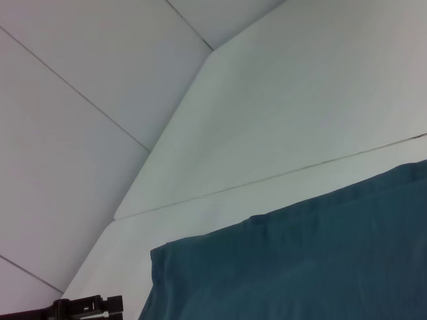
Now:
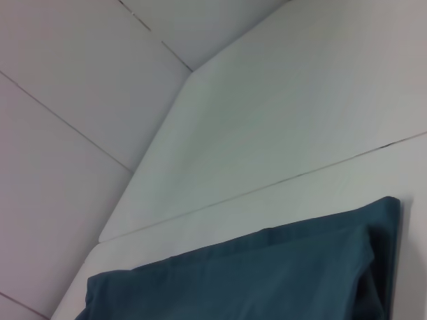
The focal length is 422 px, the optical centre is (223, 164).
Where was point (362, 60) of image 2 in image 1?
[396, 45]
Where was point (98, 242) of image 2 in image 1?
[114, 219]
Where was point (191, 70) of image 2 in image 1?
[212, 48]
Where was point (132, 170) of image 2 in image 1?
[148, 149]
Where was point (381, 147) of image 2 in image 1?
[415, 138]
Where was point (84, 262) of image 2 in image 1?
[98, 238]
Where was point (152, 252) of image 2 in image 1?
[168, 233]
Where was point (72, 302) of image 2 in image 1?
[86, 278]
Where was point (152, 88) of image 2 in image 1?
[171, 66]
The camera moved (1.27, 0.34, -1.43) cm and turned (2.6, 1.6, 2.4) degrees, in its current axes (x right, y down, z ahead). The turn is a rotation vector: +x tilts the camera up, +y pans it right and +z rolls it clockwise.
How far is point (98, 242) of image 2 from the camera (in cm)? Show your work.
Match in image 1: (114, 219)
Lens distortion: small
Without the rotation = (114, 219) rotated by (-2.6, -1.6, -2.4) degrees = (103, 244)
Disparity in x = 103 - 98 = 5 px, too small to triangulate
Estimated depth ≈ 93.1 cm
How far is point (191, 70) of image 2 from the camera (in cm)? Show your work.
Match in image 1: (212, 48)
Lens distortion: small
Without the rotation = (212, 48) rotated by (-2.6, -1.6, -2.4) degrees = (196, 69)
Disparity in x = 196 - 191 = 5 px, too small to triangulate
Estimated depth ≈ 126.3 cm
